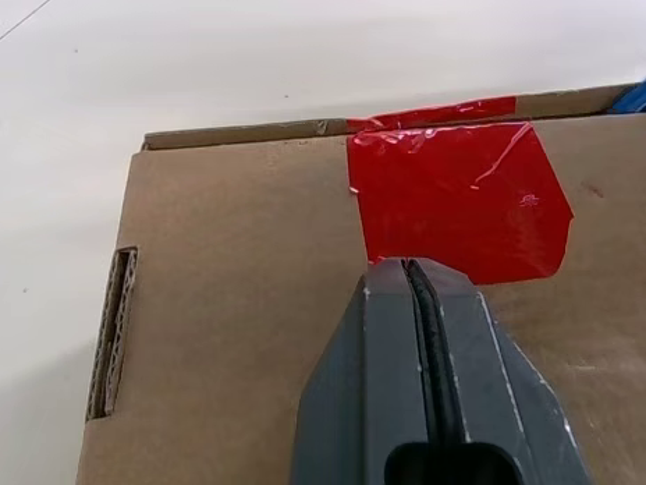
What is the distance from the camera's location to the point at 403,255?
105 mm

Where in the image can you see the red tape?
(458, 198)

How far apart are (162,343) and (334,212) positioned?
1.64 inches

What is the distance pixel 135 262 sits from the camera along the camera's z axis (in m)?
0.11

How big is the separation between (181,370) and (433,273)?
0.05 metres

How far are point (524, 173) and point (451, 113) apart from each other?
0.03 meters

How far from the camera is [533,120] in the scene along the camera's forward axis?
5.14 inches

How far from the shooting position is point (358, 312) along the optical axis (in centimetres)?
7.7

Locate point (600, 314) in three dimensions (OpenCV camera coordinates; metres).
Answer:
(0.052, 0.014, 0.099)

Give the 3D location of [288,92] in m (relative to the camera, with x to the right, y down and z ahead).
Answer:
(-0.013, -0.060, 0.223)

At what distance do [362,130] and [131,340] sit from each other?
0.07 meters

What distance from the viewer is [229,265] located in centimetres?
11.1

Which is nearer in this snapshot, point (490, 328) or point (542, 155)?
point (490, 328)

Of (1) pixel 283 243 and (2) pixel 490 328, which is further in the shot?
(1) pixel 283 243

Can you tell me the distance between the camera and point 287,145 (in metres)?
0.13

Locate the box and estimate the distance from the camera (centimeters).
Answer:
(244, 314), 10.5 centimeters

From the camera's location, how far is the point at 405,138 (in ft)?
0.40

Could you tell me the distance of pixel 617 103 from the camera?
13.4 cm
